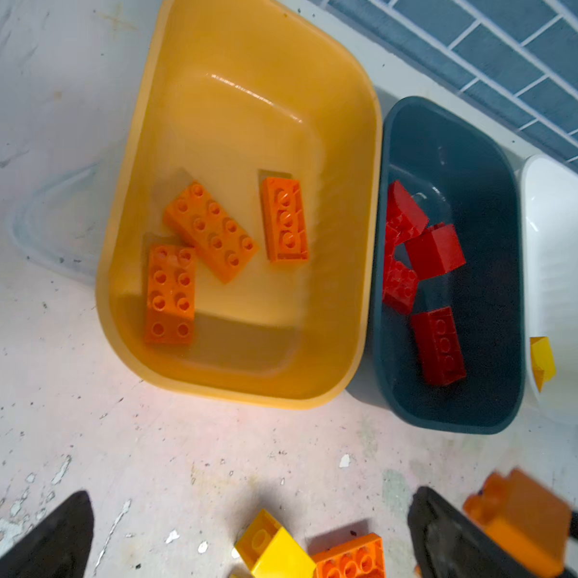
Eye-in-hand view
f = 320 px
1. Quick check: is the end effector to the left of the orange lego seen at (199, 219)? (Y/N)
N
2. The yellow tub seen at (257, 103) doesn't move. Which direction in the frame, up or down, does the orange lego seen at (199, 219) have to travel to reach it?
Up
